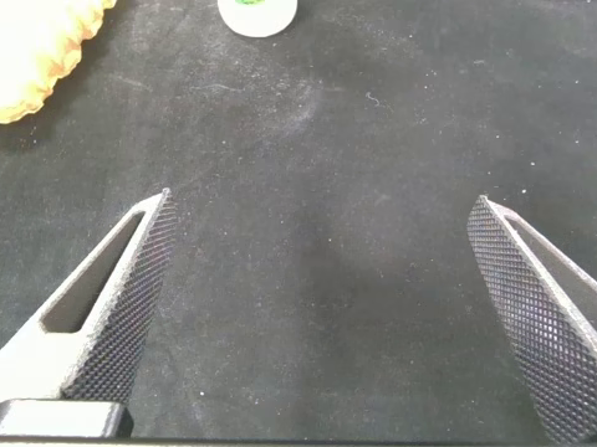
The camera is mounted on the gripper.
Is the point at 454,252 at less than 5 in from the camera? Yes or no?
no

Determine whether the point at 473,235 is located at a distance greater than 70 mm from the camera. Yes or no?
yes

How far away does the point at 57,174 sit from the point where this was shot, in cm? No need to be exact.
around 22 cm

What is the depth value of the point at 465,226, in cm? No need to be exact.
around 21 cm

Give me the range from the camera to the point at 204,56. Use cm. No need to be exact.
around 26 cm

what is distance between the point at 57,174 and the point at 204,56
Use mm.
around 114 mm

